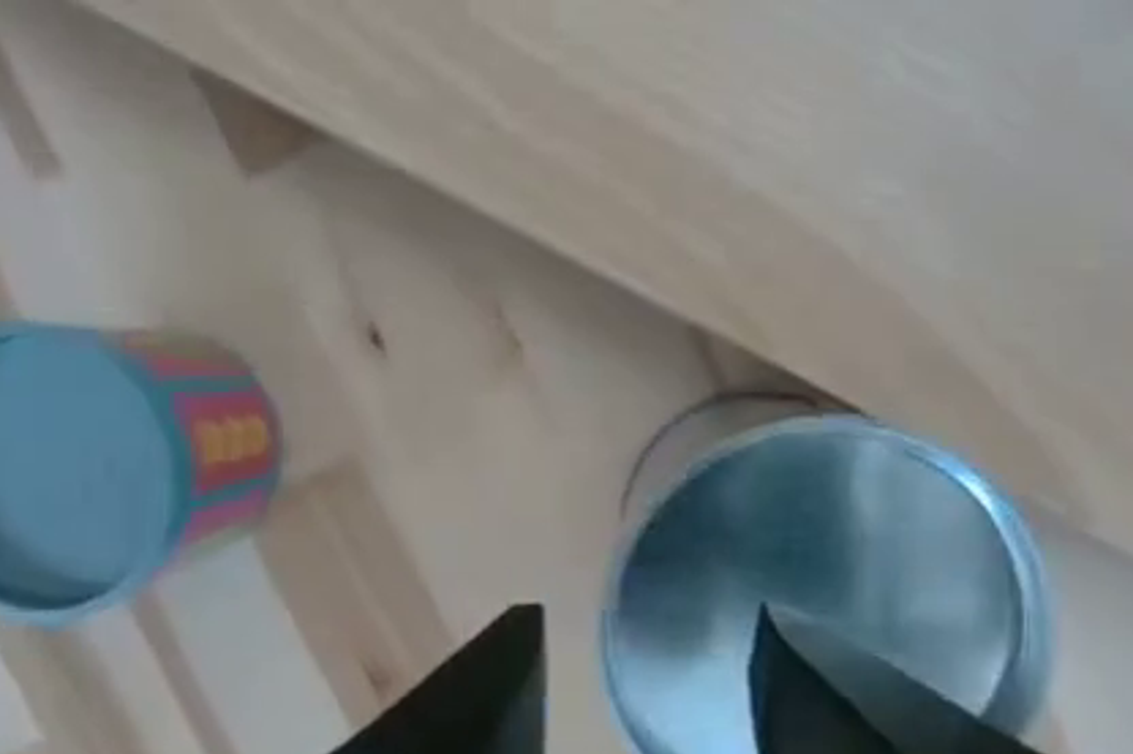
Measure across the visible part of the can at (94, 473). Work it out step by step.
Actual size ≈ 5.9 cm
Edge pixels: (0, 325), (156, 571)
Size in the image = sqrt((156 - 0)^2 + (571 - 325)^2) = 291 px
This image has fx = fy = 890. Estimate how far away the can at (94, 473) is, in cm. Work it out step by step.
Depth = focal length * actual size / size in the image = 890 * 5.9 / 291 = 18.0 cm
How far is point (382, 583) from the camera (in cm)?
23.9
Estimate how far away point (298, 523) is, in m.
0.238
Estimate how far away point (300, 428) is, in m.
0.234
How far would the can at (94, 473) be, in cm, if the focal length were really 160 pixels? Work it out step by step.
Depth = focal length * actual size / size in the image = 160 * 5.9 / 291 = 3.2 cm
